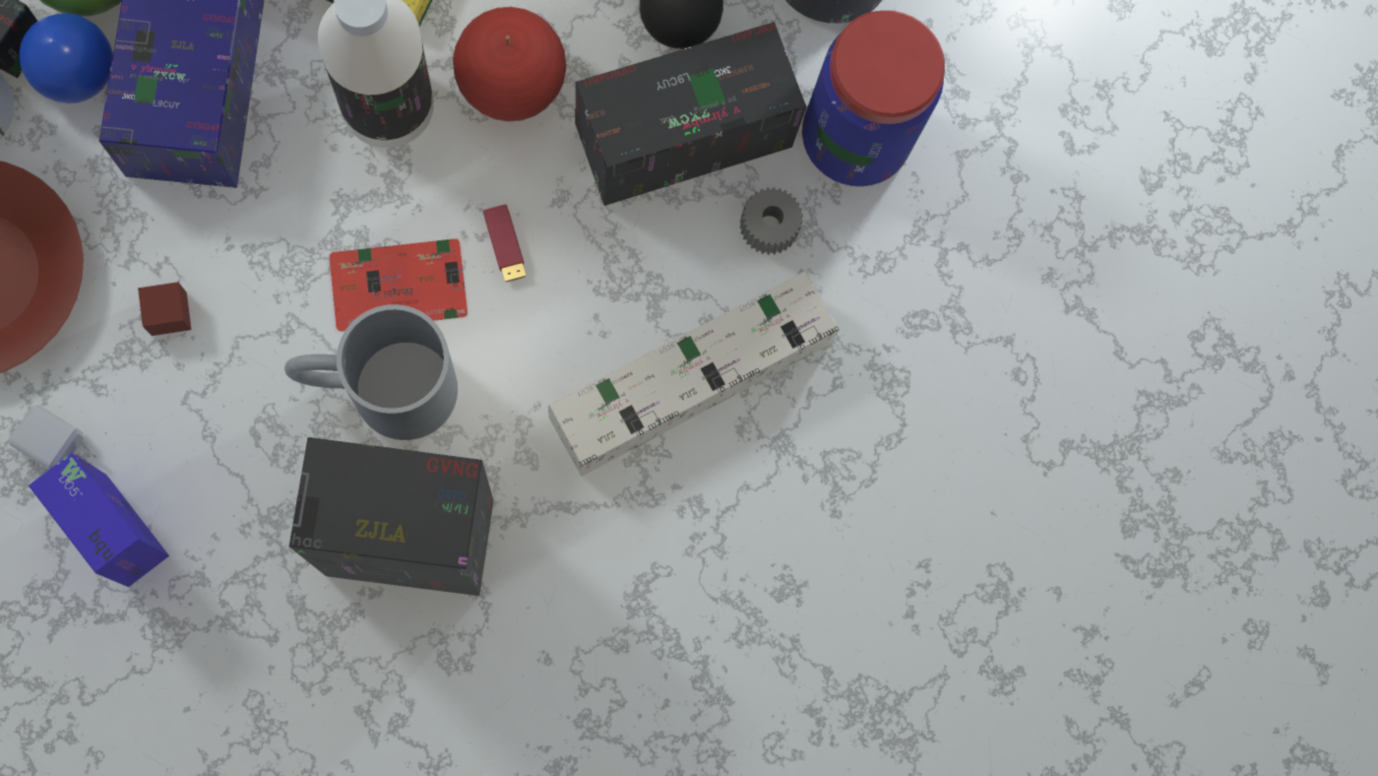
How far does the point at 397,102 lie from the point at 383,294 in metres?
0.129

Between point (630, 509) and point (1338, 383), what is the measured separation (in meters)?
0.485

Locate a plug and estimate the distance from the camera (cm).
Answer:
(505, 242), 116.7 cm

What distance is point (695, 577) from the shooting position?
113.9 cm

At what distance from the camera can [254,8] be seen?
46.19 inches

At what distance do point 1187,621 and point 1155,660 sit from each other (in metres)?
0.034

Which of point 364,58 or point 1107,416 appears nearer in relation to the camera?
point 364,58

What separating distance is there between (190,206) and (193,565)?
0.238 meters

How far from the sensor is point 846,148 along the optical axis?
1.135 m

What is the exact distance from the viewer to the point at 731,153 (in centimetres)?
117.0

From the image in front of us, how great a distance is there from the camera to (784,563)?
1.145 m

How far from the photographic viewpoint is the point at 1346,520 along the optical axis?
1175mm

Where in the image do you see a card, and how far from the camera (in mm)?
(399, 280), 1167 mm

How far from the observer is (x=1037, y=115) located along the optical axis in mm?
1222

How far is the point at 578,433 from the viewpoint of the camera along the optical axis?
1.113m

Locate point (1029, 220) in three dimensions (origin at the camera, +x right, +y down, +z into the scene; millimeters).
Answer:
(231, -114, 1205)

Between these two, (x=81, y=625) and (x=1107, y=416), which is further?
(x=1107, y=416)

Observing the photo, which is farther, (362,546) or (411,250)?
(411,250)

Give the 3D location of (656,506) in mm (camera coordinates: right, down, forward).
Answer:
(-21, 77, 1147)
